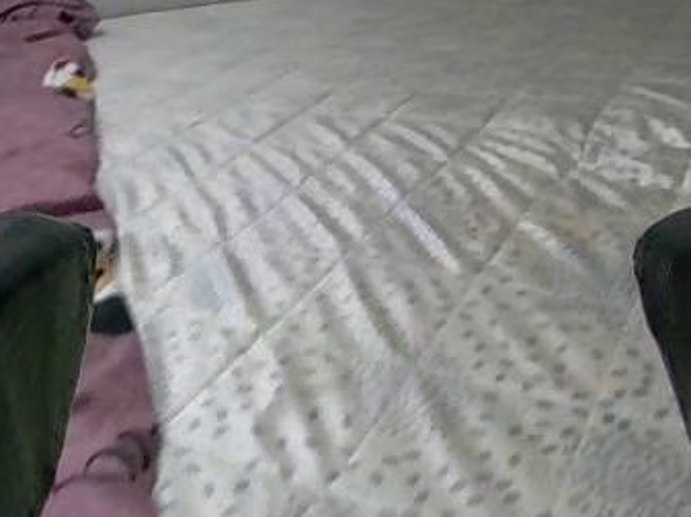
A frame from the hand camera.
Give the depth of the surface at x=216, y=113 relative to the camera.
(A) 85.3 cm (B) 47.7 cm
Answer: A
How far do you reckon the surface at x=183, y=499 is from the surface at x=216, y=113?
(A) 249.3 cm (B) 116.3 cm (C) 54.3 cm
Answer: C
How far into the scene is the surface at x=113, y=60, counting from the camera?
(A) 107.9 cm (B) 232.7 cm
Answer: A
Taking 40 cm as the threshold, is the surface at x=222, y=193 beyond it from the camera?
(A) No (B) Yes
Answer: B
